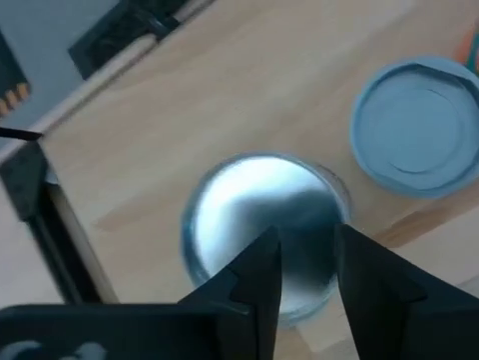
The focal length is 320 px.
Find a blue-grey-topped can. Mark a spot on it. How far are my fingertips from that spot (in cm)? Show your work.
Where the fingertips would meet: pixel (306, 240), depth ~ 11.0 cm
Blue-grey-topped can: pixel (425, 121), depth ~ 15.3 cm
Ahead = object depth - fingertip depth = 15.3 - 11.0 = 4.3 cm
Right of the fingertips ~ 6.1 cm
Down from the fingertips ~ -4.9 cm
Total distance = sqrt(ahead**2 + right**2 + down**2) = sqrt(4.3**2 + 6.1**2 + (-4.9)**2) = 8.9 cm
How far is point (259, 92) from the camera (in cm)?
22.8
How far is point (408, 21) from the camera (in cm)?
20.5
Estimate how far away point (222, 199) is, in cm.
12.4
